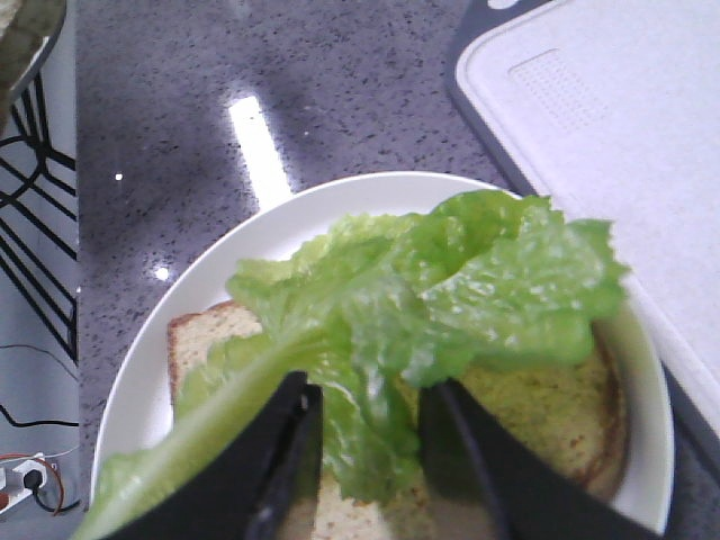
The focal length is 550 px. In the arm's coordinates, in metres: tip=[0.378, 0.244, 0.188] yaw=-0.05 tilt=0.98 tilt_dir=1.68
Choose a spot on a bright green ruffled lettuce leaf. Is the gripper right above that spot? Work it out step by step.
Bright green ruffled lettuce leaf: at (450, 293)
Where the gripper would land: (370, 409)
Offset right in the picture ≈ 0.020 m
Offset up in the picture ≈ 0.024 m
Picture right, in the arm's axes = (cos(yaw), sin(yaw)) = (cos(-0.05), sin(-0.05)) = (0.999, -0.050)
Picture up, in the arm's axes = (-sin(yaw), cos(yaw)) = (0.050, 0.999)
Move = offset right × picture right + offset up × picture up = 0.020 × (0.999, -0.050) + 0.024 × (0.050, 0.999) = (0.021, 0.023) m
Target = tip + move = (0.378, 0.244) + (0.021, 0.023) = (0.399, 0.267) m
Length of the move = √(0.021² + 0.023²) = 0.031 m
Lined up (within 0.02 m)? 0.031 ≥ 0.02, so no
